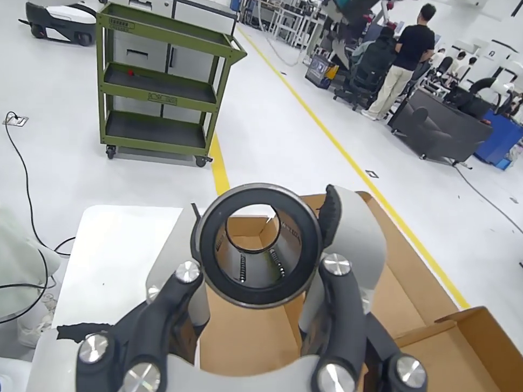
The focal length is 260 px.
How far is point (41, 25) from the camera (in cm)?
234.3
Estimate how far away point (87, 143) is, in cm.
157.2
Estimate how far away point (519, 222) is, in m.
2.827
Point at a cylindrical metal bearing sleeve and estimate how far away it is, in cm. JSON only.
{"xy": [265, 287], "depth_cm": 10.7}
